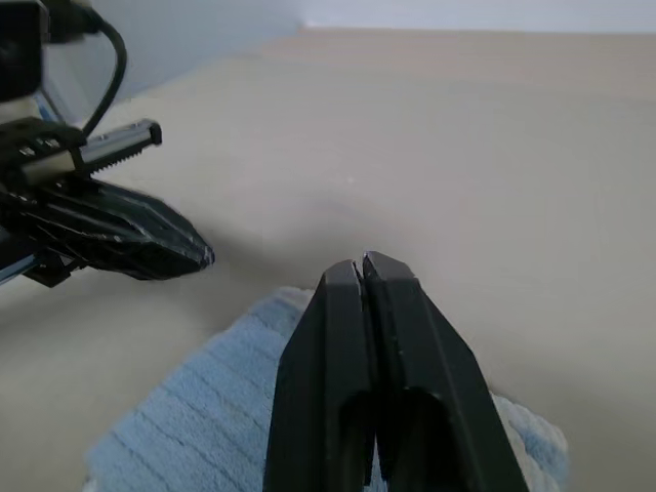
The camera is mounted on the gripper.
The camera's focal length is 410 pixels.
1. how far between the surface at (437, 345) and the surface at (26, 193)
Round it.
About 15 centimetres
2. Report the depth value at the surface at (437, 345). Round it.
About 7 centimetres
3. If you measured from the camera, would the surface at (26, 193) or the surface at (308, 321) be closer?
The surface at (308, 321)
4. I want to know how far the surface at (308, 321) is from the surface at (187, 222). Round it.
About 8 centimetres
